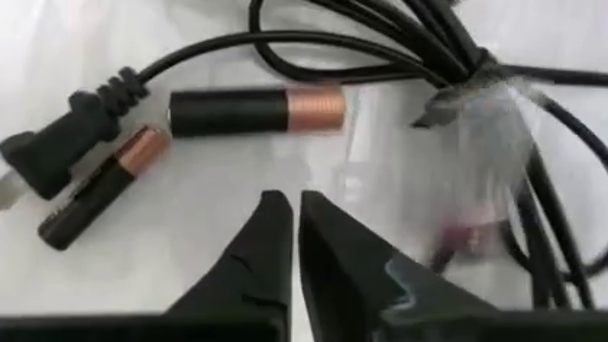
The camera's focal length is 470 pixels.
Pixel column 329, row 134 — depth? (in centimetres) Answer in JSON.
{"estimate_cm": 15.1}
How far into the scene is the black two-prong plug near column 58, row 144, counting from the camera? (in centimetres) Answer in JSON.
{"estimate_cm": 12.2}
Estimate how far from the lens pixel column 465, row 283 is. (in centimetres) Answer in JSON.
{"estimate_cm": 16.4}
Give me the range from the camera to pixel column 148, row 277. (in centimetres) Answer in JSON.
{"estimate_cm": 14.5}
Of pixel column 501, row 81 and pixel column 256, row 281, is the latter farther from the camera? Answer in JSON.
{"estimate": false}
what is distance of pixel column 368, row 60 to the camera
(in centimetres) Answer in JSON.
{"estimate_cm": 15.1}
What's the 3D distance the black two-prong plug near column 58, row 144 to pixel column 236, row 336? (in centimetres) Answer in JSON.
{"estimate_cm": 10.7}
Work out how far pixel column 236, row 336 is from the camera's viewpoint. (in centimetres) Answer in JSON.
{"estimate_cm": 3.6}
